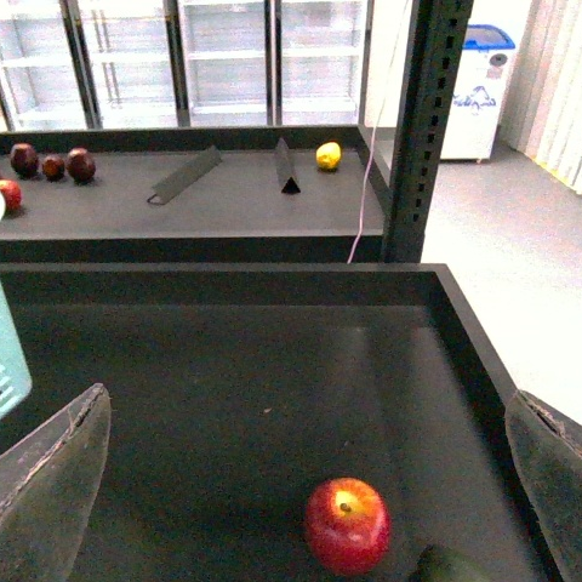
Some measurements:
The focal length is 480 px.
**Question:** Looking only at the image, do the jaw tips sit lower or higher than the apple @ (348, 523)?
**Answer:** higher

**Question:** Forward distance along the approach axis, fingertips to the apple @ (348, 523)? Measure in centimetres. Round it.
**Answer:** 20 cm

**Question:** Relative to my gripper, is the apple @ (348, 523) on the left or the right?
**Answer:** right

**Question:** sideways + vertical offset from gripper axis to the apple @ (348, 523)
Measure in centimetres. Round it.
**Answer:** right by 6 cm and down by 33 cm

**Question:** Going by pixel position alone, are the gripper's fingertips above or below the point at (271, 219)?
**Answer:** below

